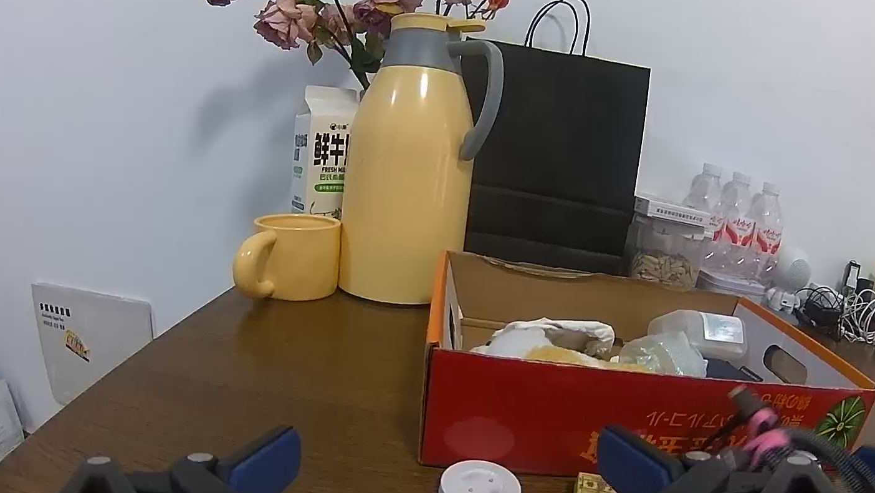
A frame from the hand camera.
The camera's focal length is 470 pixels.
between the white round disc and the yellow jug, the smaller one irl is the white round disc.
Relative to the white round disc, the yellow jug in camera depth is farther.
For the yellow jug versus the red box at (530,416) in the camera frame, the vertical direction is up.
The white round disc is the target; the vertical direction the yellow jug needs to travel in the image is down.
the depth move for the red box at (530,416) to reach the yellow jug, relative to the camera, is farther
